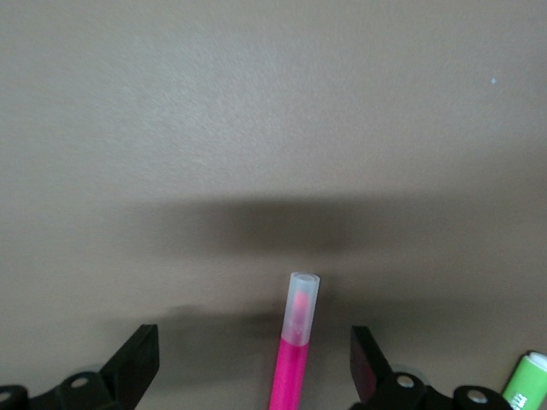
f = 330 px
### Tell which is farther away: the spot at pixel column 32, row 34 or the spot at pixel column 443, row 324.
The spot at pixel column 443, row 324

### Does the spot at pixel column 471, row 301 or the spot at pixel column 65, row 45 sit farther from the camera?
The spot at pixel column 471, row 301

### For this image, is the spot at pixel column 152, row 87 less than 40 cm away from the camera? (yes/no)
Yes

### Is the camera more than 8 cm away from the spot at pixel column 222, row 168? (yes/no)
Yes

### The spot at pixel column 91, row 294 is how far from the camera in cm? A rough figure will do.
17 cm

